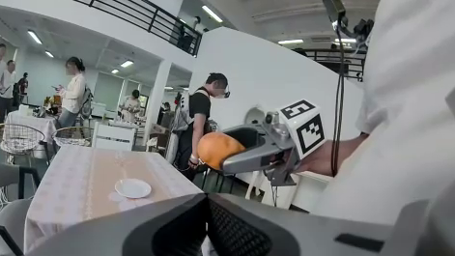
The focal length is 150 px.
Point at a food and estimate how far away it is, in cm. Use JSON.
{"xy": [218, 149], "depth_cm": 21.2}
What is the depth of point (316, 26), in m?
3.884
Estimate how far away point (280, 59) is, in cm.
224.1
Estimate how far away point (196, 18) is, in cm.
352.6
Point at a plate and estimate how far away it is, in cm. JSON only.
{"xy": [133, 187], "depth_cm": 50.5}
